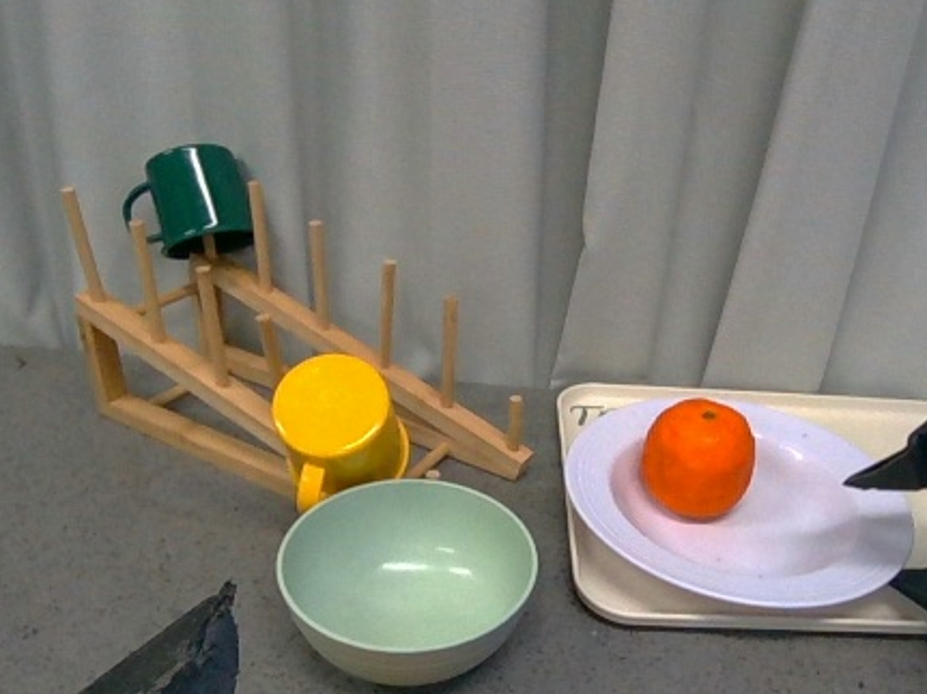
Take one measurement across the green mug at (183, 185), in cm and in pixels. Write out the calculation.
Physical size ≈ 8.0 cm
Endpoints: (179, 148), (193, 254)
Apparent size = sqrt((193 - 179)^2 + (254 - 148)^2) = 107 px
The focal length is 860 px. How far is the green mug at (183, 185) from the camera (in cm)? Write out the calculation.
Distance = focal length * physical size / apparent size = 860 * 8.0 / 107 = 64.3 cm
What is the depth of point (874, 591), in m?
0.546
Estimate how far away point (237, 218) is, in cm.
66.5
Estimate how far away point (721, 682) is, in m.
0.480
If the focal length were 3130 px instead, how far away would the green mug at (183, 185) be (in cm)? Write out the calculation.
Distance = focal length * physical size / apparent size = 3130 * 8.0 / 107 = 234.0 cm
